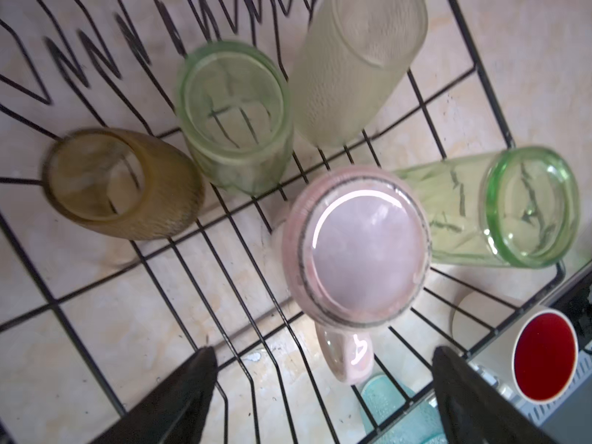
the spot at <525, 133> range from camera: 0.302 m.
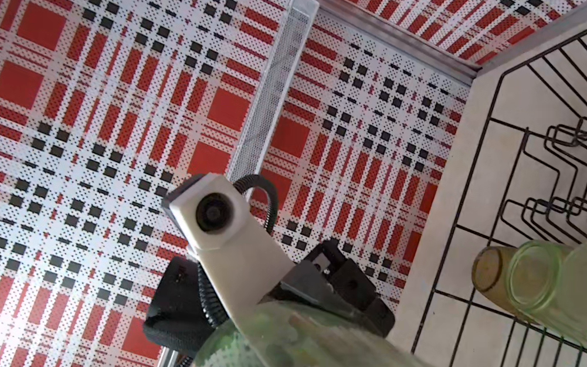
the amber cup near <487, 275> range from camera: 0.408 m.
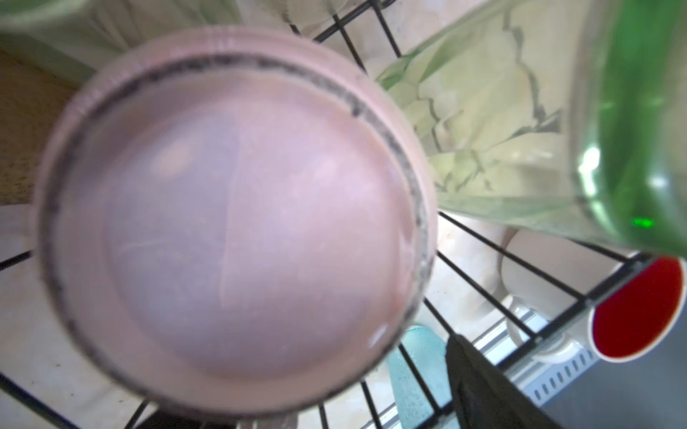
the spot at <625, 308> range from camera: 0.191 m.
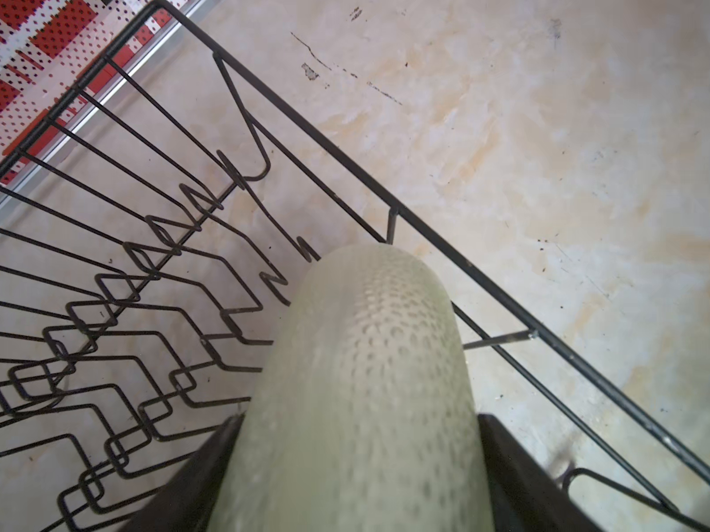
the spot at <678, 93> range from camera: 0.244 m.
